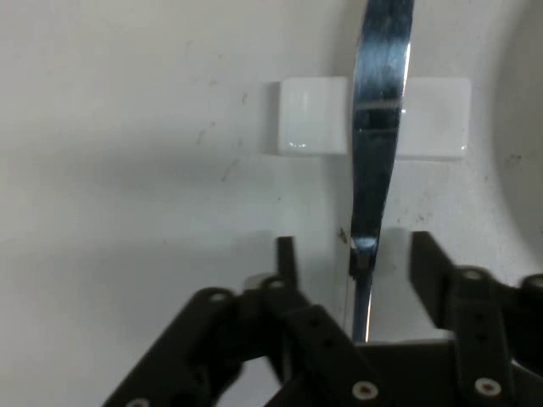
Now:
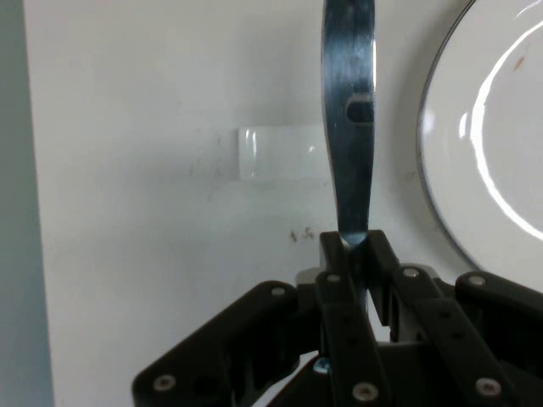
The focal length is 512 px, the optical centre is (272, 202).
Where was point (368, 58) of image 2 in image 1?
moved
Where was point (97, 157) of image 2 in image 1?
[66, 110]
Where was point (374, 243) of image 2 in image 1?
moved
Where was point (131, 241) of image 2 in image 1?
[107, 231]
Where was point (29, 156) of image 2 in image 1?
out of view
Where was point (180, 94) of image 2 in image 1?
[193, 28]
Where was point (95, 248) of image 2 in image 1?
[54, 238]
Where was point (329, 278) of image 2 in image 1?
on the gripper
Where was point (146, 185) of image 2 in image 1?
[135, 153]
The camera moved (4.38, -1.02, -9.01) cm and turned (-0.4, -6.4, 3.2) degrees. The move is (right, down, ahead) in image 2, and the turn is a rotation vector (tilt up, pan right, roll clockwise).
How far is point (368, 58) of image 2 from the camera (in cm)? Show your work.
Match in image 1: it moved, so can't triangulate
Depth ≈ 15.9 cm
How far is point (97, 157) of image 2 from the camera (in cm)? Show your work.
Match in image 1: (66, 110)
Lens distortion: small
With the camera's turn undone = (66, 110) rotated by (0.4, 6.4, -3.2) degrees = (125, 120)
Parallax in y = 120 - 157 = -37 px
Pixels from centre = 120 - 202 = -82 px
Depth = (focal length × move down - pixels from centre × move ahead) / parallax = (512 × (-1.02) - (-82) × (-9.01)) / (-37) = (-522.24 - 738.82) / (-37) = -1261.06 / (-37) = 34.1 cm
